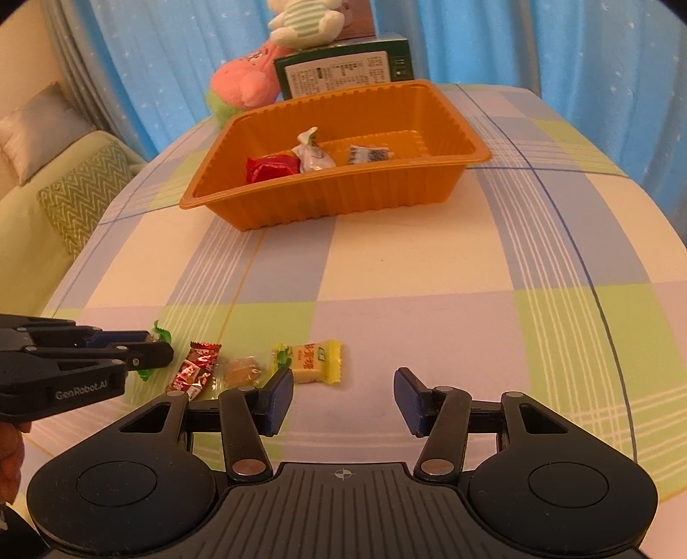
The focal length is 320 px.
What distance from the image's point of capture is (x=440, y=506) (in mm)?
46

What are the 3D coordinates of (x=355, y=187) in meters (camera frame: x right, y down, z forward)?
(0.011, -0.093, 0.263)

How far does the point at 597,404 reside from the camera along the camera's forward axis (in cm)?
14.6

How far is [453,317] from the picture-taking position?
0.210 meters

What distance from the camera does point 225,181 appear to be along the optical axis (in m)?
0.319

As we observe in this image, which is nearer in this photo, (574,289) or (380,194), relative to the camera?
(574,289)

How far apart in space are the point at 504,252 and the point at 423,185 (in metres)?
0.090

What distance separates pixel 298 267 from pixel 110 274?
0.849 ft

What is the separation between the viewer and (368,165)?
233mm

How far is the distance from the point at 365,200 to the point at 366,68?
0.880 ft

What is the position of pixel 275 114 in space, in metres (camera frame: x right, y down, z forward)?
(-0.088, -0.240, 0.367)

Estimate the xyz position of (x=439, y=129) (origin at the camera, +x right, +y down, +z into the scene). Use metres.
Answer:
(0.105, -0.183, 0.307)

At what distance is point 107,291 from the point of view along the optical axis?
30.3 cm

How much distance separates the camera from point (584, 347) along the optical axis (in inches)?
6.77

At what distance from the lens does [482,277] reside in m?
0.226

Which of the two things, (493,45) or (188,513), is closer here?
(188,513)

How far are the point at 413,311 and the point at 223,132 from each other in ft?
1.039

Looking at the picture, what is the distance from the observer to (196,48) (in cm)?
72.1

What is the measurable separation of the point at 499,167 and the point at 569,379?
0.253 metres

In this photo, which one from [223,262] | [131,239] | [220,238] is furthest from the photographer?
[131,239]

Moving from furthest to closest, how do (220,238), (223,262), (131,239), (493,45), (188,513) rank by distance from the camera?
1. (493,45)
2. (131,239)
3. (220,238)
4. (223,262)
5. (188,513)

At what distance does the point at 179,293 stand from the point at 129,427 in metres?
0.234
